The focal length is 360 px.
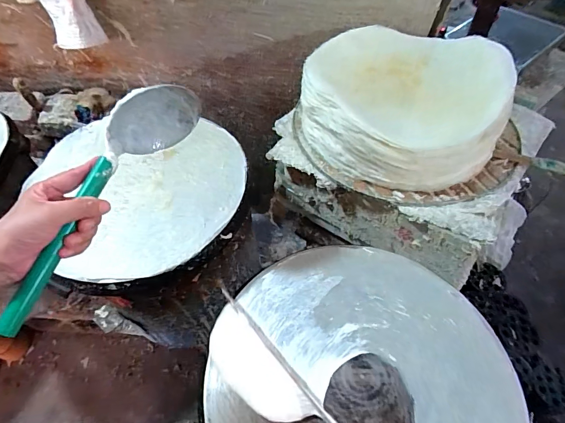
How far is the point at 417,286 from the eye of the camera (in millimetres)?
522

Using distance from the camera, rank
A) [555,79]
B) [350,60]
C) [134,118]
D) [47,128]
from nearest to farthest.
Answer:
1. [134,118]
2. [350,60]
3. [47,128]
4. [555,79]

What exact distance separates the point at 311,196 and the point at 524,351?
604mm

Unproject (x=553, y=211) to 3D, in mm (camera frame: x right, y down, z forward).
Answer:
(994, -1, 1309)

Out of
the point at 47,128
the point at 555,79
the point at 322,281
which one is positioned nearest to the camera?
the point at 322,281

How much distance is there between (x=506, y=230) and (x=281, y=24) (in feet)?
2.554

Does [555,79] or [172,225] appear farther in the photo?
[555,79]

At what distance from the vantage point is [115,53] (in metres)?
1.010

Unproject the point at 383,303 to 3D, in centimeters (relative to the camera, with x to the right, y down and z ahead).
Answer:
(14.3, 12.9, 50.5)

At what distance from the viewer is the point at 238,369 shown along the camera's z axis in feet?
1.466

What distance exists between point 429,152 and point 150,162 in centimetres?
50.1

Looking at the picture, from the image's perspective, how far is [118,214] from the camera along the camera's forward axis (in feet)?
1.993

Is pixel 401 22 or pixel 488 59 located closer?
pixel 488 59

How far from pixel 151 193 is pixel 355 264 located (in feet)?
1.223

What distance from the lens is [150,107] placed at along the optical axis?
44.3 cm

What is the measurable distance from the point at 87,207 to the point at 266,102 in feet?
2.661

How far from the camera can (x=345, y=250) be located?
0.567 m

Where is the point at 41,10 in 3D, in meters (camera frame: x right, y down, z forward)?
(-0.607, -0.507, 0.902)

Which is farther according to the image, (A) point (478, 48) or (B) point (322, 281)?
(A) point (478, 48)

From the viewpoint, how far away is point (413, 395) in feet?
1.401

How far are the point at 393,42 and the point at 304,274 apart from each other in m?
0.533

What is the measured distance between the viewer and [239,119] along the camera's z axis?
1195mm

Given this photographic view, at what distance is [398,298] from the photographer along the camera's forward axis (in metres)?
0.507
